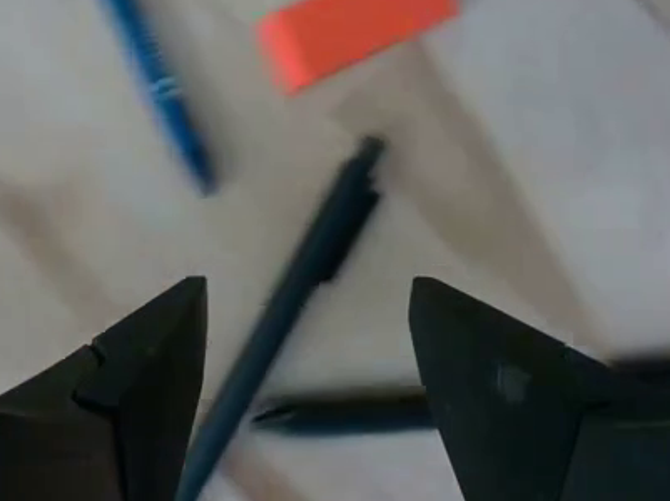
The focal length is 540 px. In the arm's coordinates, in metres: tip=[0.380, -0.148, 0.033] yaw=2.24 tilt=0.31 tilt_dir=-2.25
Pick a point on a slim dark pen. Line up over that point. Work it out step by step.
Slim dark pen: at (291, 298)
Spot straight below the gripper: (316, 271)
Gap right in the picture ≈ -0.007 m
Gap up in the picture ≈ -0.007 m
Picture right, in the arm's axes = (cos(yaw), sin(yaw)) = (cos(2.24), sin(2.24)) = (-0.620, 0.784)
Picture up, in the arm's axes = (-sin(yaw), cos(yaw)) = (-0.784, -0.620)
Move = gap right × picture right + gap up × picture up = -0.007 × (-0.620, 0.784) + (-0.007) × (-0.784, -0.620) = (0.010, -0.001) m
Target = tip + move = (0.380, -0.148) + (0.010, -0.001) = (0.390, -0.149) m
Length of the move = √(0.010² + (-0.001)²) = 0.010 m
Lined up already (within 0.02 m)? 0.010 < 0.02, so yes
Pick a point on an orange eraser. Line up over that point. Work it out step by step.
Orange eraser: at (361, 15)
Spot straight below the gripper: (316, 271)
Gap right in the picture ≈ 0.012 m
Gap up in the picture ≈ 0.070 m
Picture right, in the arm's axes = (cos(yaw), sin(yaw)) = (cos(2.24), sin(2.24)) = (-0.620, 0.784)
Picture up, in the arm's axes = (-sin(yaw), cos(yaw)) = (-0.784, -0.620)
Move = gap right × picture right + gap up × picture up = 0.012 × (-0.620, 0.784) + 0.070 × (-0.784, -0.620) = (-0.062, -0.034) m
Target = tip + move = (0.380, -0.148) + (-0.062, -0.034) = (0.318, -0.182) m
Length of the move = √((-0.062)² + (-0.034)²) = 0.071 m
Lined up already (within 0.02 m)? 0.071 ≥ 0.02, so no
